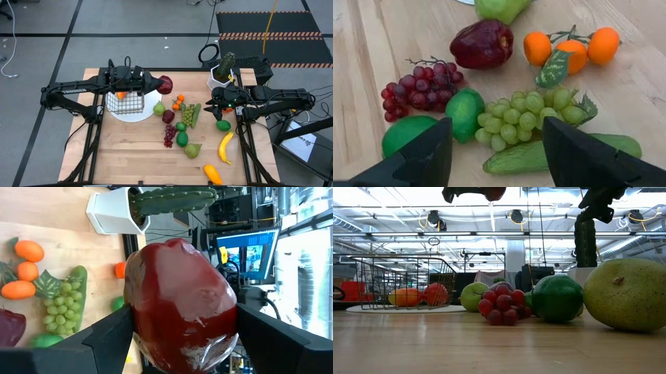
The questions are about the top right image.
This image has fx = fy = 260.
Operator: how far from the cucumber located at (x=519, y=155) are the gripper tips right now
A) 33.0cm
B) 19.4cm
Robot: B)
